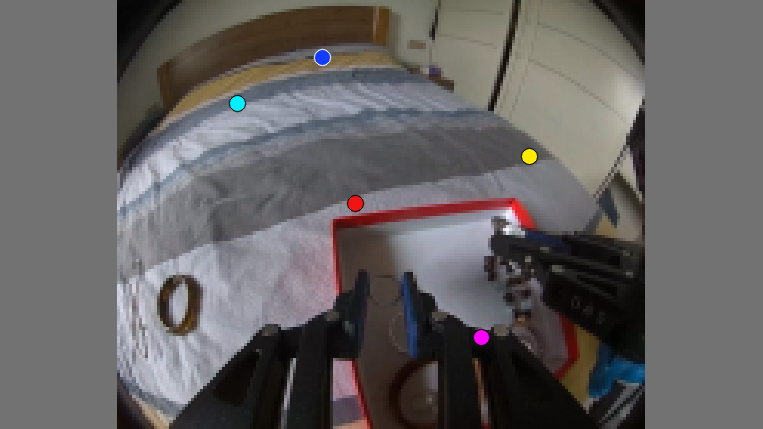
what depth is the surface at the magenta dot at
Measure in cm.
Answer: Close to 6.6 centimetres.
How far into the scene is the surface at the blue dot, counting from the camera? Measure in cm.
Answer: 83.2 centimetres or so.
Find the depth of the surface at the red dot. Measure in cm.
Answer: Around 22.4 centimetres.
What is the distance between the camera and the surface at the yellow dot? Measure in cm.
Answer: 36.5 centimetres, roughly.
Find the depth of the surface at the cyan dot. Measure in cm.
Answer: About 48.7 centimetres from the camera.
